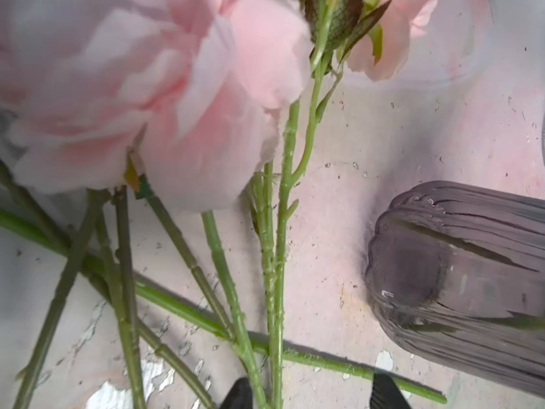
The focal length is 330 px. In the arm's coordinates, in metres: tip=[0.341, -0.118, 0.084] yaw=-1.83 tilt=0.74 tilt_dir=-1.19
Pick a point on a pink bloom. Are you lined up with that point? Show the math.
Pink bloom: at (129, 36)
Where the gripper would land, going straight down: (228, 307)
Error right in the image ≈ -0.044 m
Error up in the image ≈ 0.080 m
Image right, in the arm's axes = (cos(yaw), sin(yaw)) = (cos(-1.83), sin(-1.83)) = (-0.256, -0.967)
Image up, in the arm's axes = (-sin(yaw), cos(yaw)) = (0.967, -0.256)
Move = error right × image right + error up × image up = -0.044 × (-0.256, -0.967) + 0.080 × (0.967, -0.256) = (0.089, 0.022) m
Target = tip + move = (0.341, -0.118) + (0.089, 0.022) = (0.430, -0.096) m
Distance to move = √(0.089² + 0.022²) = 0.092 m
Lined up (within 0.02 m)? 0.092 ≥ 0.02, so no
